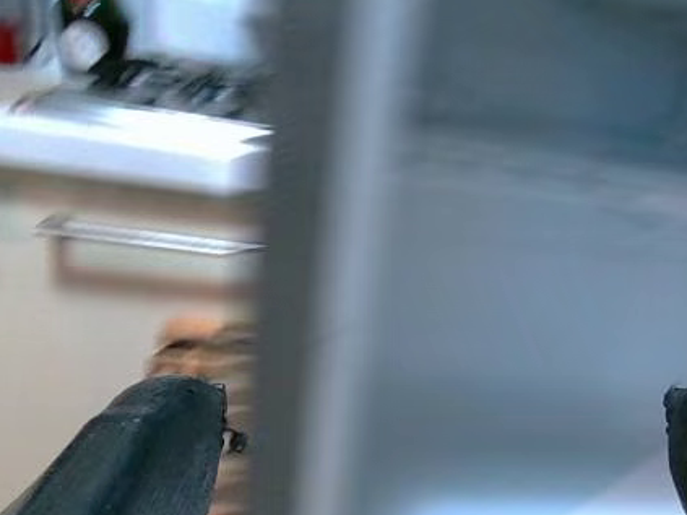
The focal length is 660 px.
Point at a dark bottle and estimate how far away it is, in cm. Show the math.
Pixel: (95, 26)
Endpoints: (61, 14), (122, 12)
Span in pixels = sqrt((122 - 61)^2 + (14 - 12)^2) = 61 px
True span ≈ 8.1 cm
Distance from the camera = focal length * true span / span in pixels = 660 * 8.1 / 61 = 87.6 cm
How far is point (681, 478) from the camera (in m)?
0.097
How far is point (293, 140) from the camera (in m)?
0.173
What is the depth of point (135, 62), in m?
0.926
